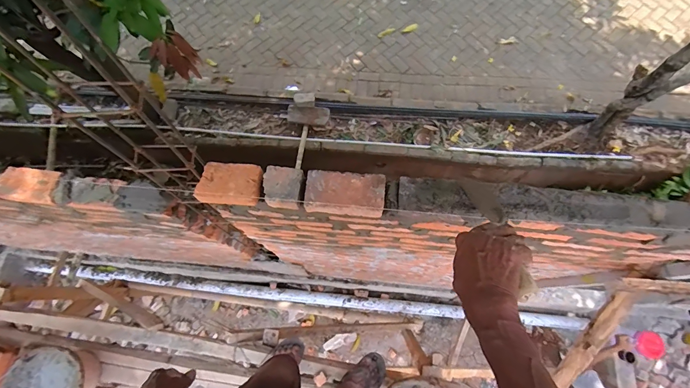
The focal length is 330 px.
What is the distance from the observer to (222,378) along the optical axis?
1.189 meters

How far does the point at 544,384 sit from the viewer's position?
32.1 centimetres

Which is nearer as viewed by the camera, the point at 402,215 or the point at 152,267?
the point at 402,215

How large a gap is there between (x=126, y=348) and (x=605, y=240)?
1504mm

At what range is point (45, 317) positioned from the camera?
4.239 ft

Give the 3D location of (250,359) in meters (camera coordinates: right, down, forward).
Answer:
(-0.344, 0.602, 1.218)

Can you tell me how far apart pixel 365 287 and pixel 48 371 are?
1799 mm

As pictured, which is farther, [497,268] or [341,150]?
[341,150]

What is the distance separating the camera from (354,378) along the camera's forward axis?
1130mm

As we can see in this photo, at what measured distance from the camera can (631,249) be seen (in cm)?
74.5

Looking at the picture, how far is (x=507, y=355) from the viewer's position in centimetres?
34.7

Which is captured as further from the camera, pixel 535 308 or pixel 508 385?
pixel 535 308

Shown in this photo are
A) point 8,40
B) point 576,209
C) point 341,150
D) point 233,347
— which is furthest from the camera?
point 341,150

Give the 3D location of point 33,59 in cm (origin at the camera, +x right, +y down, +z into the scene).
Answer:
(-172.2, -74.2, 184.7)

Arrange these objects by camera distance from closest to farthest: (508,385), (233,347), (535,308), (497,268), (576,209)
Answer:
(508,385), (497,268), (576,209), (233,347), (535,308)

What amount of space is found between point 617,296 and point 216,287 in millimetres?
2415

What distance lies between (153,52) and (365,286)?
6.376 ft

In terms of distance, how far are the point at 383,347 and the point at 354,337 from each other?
22.4cm

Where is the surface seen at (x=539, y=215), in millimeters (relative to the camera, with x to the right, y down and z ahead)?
(372, 42, 639)

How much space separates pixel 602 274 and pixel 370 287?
1608 mm

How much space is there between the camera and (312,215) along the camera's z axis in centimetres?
70.9

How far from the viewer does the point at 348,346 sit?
99.07 inches

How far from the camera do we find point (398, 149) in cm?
291.6
